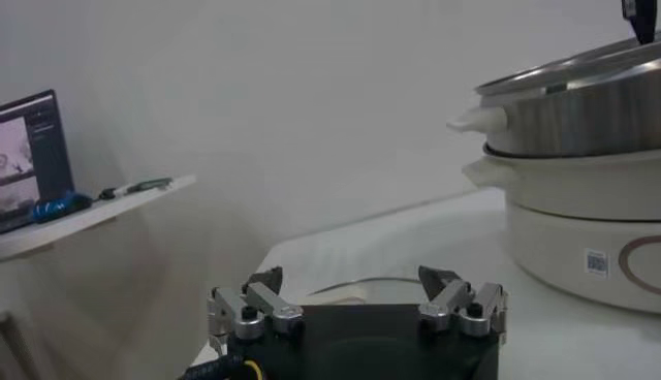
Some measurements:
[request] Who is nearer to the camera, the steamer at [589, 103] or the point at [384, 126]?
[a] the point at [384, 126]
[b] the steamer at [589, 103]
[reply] b
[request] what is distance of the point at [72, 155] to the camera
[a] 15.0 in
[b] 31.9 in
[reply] b
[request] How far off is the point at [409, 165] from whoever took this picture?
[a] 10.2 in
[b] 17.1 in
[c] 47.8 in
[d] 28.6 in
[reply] d
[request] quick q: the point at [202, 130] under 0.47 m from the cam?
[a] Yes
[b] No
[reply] b
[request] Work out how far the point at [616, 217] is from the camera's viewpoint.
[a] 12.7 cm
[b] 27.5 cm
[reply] b
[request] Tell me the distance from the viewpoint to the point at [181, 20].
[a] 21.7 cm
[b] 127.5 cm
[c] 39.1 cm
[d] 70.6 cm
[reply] d
